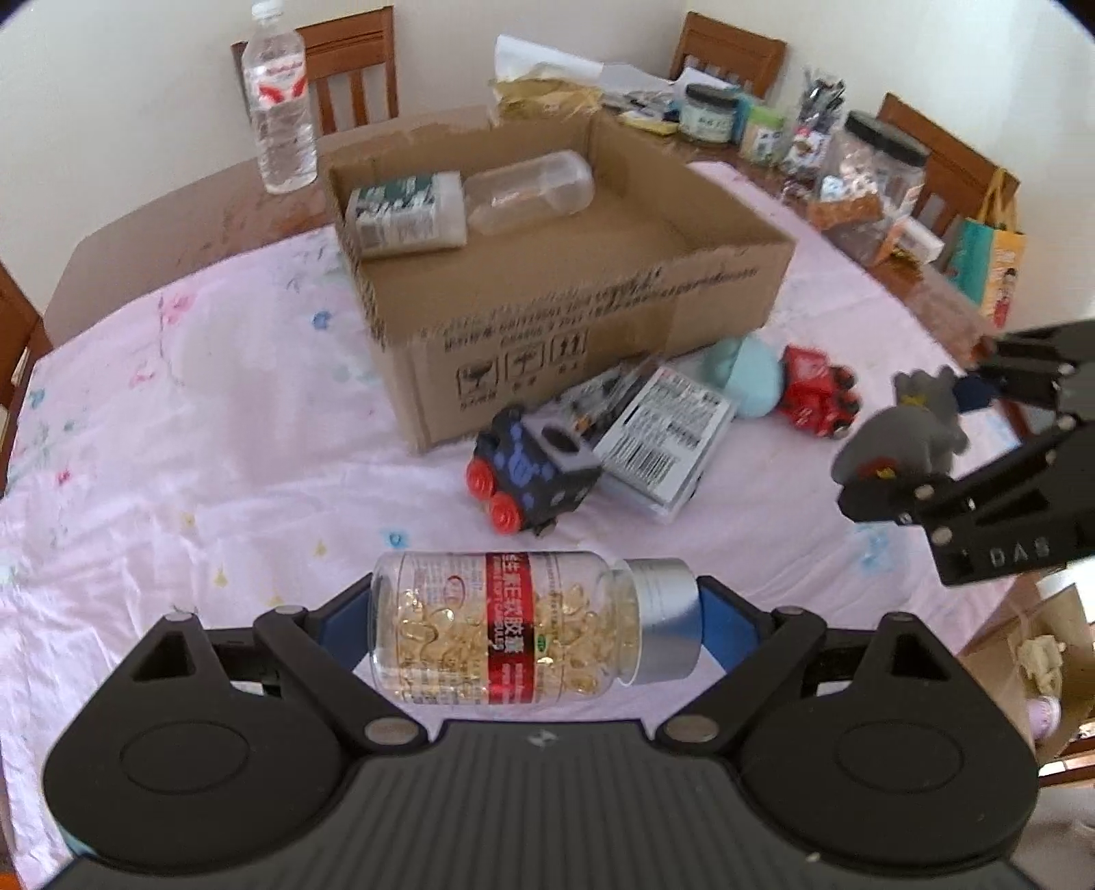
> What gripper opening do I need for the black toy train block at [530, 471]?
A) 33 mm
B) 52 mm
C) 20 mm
B)
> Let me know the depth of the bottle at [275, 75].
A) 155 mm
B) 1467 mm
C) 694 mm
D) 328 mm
D)
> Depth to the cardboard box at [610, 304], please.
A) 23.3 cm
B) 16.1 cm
A)
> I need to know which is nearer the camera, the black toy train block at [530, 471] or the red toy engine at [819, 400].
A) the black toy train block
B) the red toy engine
A)
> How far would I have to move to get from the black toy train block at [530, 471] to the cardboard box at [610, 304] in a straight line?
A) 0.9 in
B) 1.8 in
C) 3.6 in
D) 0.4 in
C)
